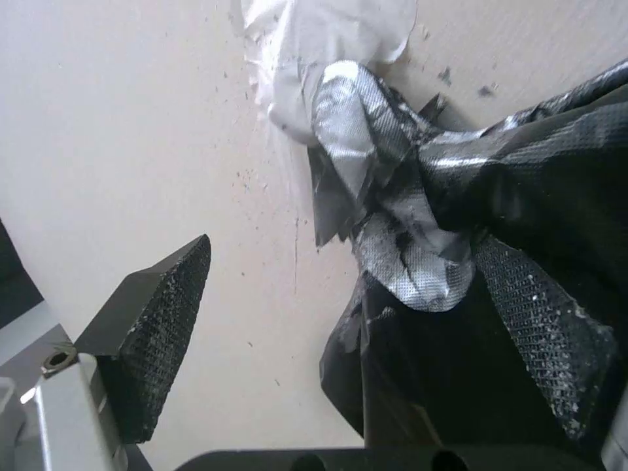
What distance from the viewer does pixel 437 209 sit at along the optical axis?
0.367ft

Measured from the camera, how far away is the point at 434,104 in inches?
5.39

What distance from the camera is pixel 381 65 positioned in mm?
143

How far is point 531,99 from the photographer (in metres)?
0.12

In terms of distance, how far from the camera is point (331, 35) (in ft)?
0.48

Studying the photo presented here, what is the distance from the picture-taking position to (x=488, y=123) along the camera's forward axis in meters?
0.13

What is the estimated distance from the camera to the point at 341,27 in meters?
0.14

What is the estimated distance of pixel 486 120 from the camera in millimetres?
127
